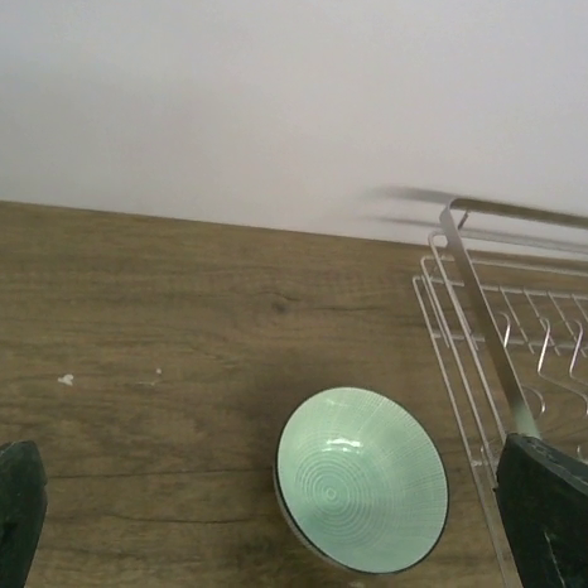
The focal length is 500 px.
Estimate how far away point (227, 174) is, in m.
0.424
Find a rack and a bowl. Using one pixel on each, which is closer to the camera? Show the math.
Rack: pixel (546, 329), depth ≈ 50.0 cm
Bowl: pixel (358, 471), depth ≈ 34.1 cm
Depths: 34.1 < 50.0
Closer to the camera: bowl
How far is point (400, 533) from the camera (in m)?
0.306
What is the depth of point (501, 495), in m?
0.093
